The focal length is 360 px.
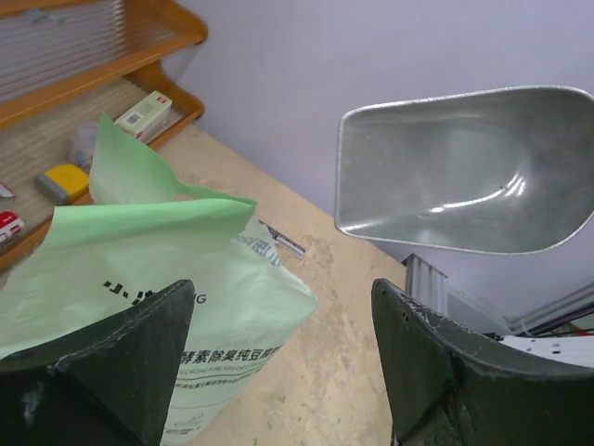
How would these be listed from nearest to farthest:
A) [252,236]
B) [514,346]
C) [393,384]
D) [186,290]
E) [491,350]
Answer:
[491,350] → [393,384] → [186,290] → [252,236] → [514,346]

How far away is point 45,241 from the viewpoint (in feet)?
0.438

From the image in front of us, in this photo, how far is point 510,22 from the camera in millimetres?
492

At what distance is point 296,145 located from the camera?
693mm

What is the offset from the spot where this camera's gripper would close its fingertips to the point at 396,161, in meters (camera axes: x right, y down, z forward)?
(0.055, -0.057, 0.030)

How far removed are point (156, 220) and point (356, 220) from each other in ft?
0.306

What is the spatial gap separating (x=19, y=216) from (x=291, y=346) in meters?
0.381

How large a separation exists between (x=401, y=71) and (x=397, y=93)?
0.115ft

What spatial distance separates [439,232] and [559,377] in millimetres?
146

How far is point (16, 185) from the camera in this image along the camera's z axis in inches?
17.57

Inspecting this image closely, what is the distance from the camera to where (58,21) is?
44.9cm

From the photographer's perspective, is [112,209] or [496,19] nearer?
[112,209]

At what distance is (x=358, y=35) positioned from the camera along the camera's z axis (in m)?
0.556

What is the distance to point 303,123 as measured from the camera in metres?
0.663

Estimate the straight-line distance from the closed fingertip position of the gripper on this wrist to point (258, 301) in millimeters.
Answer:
129

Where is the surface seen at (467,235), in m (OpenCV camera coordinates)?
(0.085, 0.005, 0.185)

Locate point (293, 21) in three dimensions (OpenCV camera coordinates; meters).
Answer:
(-0.013, -0.323, 0.568)

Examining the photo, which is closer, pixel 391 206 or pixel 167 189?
pixel 391 206

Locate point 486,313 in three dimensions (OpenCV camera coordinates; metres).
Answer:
(0.413, 0.195, 0.800)

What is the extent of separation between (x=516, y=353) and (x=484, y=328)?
0.793 m

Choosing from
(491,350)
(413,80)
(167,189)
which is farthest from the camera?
(413,80)

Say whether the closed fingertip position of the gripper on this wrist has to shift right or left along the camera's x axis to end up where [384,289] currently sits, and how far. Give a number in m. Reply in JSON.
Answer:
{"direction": "right", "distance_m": 0.038}

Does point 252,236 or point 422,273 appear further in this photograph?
point 422,273

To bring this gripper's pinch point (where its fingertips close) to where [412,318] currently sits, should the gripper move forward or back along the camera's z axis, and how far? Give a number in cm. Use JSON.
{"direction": "back", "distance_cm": 4.7}

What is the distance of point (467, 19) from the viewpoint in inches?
19.83

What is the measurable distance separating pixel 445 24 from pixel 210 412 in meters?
0.570

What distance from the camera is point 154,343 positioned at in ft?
0.352
